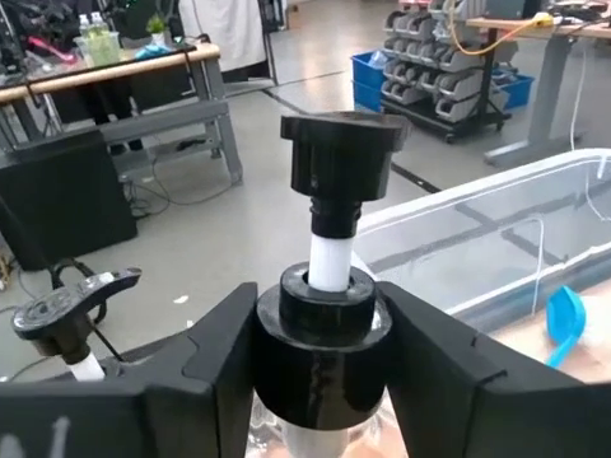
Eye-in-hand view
Measured from the camera, is point [567, 416] farther than point [452, 93]? Format: JSON
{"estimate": false}
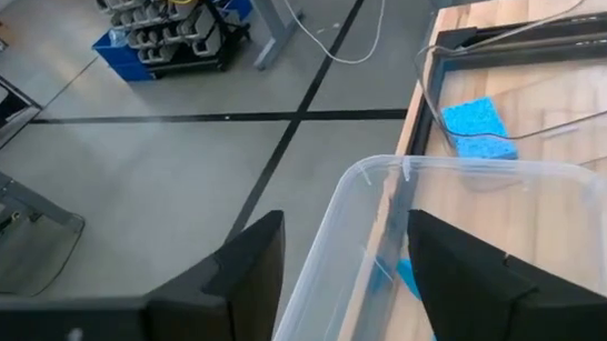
Measured from the camera, is point [72, 29] farther than point [1, 240]? Format: JSON
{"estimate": true}
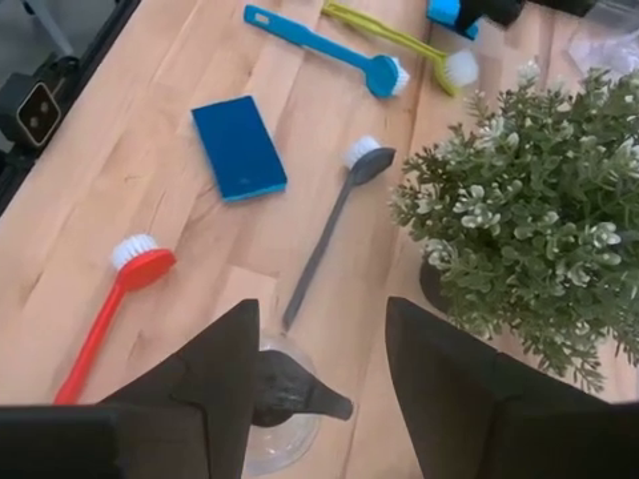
Measured from the camera, is point [15, 105] farther than point [454, 157]? Format: JSON
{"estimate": true}
